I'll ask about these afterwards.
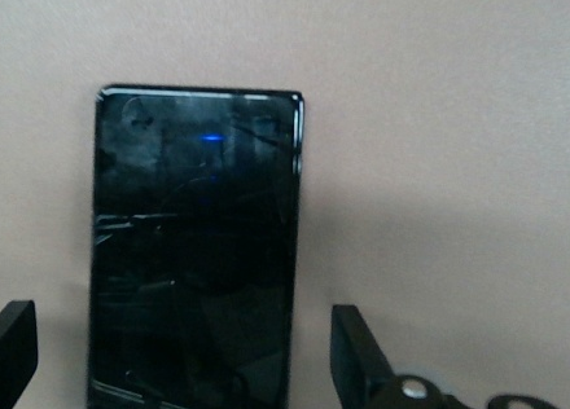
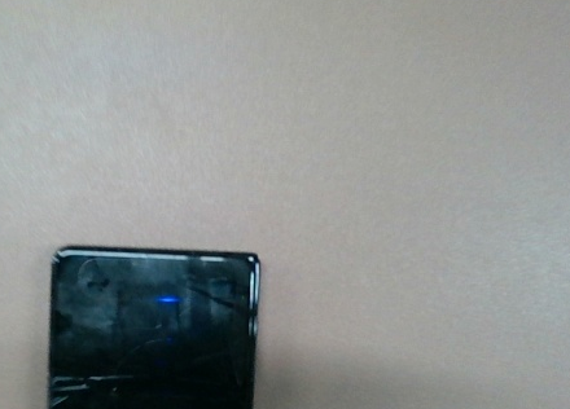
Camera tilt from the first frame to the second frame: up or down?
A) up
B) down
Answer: A) up
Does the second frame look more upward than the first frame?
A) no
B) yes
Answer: B) yes
